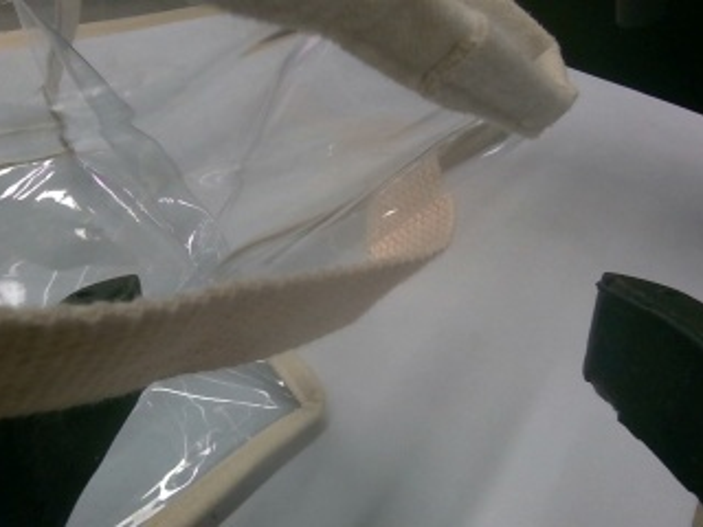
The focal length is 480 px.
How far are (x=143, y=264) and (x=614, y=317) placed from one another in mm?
204

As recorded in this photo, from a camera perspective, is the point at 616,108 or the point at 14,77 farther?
the point at 616,108

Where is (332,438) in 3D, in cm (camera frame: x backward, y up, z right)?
(-18.0, -6.6, -0.7)

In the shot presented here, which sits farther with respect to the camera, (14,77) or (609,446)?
(14,77)

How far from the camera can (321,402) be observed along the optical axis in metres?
0.182

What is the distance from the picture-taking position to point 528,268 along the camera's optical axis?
28.0 centimetres

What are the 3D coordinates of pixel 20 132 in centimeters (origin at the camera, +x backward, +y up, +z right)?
(-28.4, 8.2, -20.8)

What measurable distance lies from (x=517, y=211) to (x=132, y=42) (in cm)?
35.6

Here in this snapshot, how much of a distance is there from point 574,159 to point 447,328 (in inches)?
9.33

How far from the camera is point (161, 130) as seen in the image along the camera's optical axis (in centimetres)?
31.7

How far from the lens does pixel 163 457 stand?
15.7 centimetres

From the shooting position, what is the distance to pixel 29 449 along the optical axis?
2.26 inches

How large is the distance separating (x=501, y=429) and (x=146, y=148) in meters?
0.258

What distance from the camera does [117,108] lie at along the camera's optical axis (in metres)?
0.325

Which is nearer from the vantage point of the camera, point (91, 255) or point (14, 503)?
point (14, 503)

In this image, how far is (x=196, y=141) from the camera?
0.315 meters

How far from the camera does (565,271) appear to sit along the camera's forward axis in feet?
0.932
